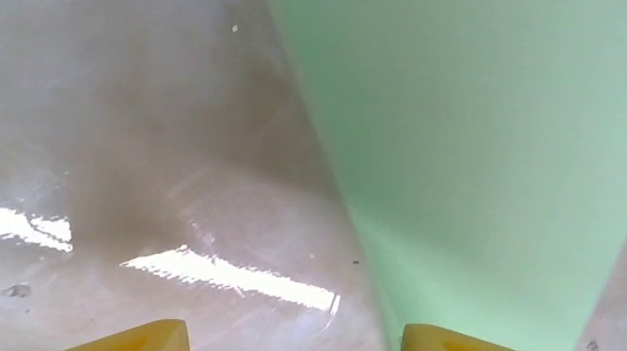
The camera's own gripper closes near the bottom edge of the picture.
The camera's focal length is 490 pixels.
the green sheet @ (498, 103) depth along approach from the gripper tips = 4.8 cm
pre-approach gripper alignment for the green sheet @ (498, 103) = right 5.1 cm, up 3.3 cm
